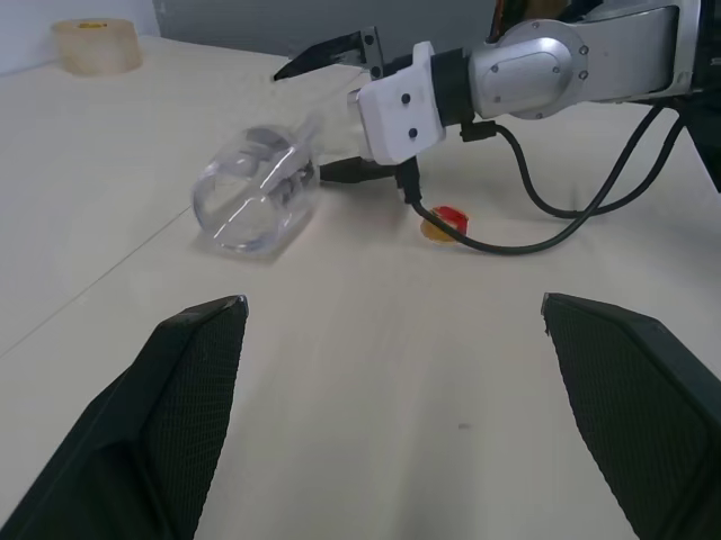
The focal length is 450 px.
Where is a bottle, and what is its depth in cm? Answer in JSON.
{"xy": [282, 177], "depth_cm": 30.4}
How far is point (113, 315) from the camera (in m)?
0.26
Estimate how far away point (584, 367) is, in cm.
8.6
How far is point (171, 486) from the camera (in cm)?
6.4
